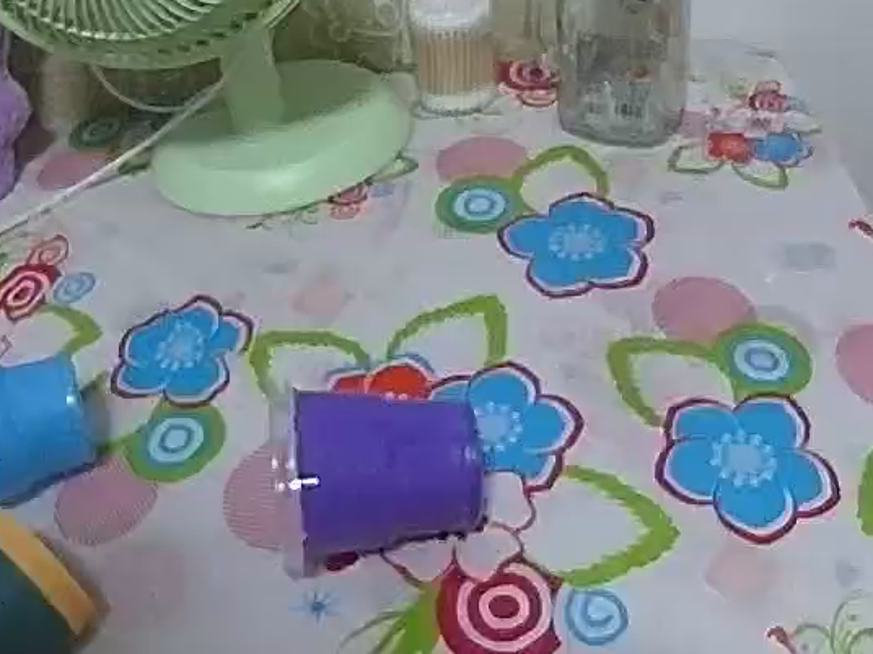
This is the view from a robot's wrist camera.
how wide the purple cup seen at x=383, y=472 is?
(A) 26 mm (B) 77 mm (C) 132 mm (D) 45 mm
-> (B) 77 mm
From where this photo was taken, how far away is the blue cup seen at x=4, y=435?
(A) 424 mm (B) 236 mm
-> (A) 424 mm
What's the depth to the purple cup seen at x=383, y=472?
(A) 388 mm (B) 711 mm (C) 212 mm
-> (A) 388 mm
